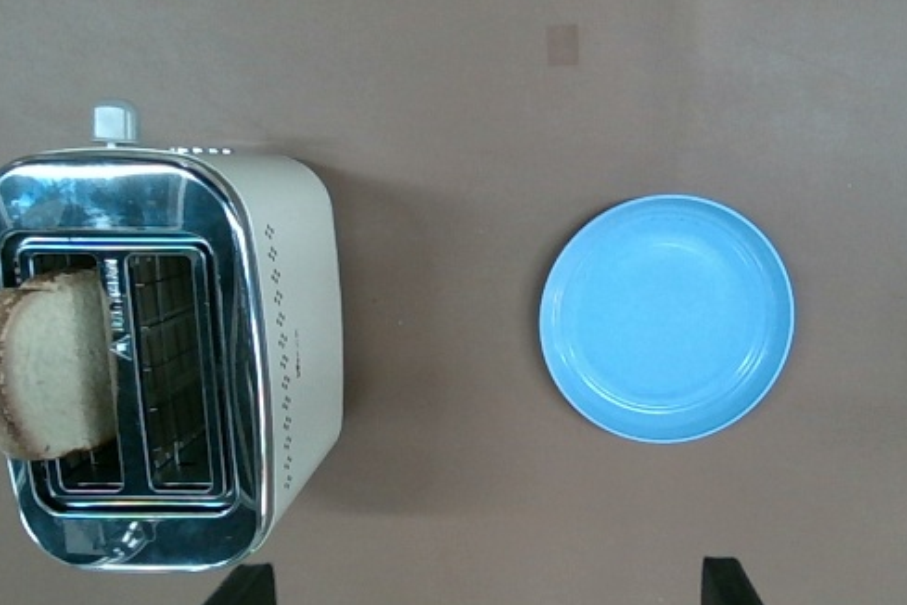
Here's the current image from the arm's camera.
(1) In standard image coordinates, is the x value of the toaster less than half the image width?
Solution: Yes.
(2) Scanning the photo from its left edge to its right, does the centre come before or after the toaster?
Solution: After.
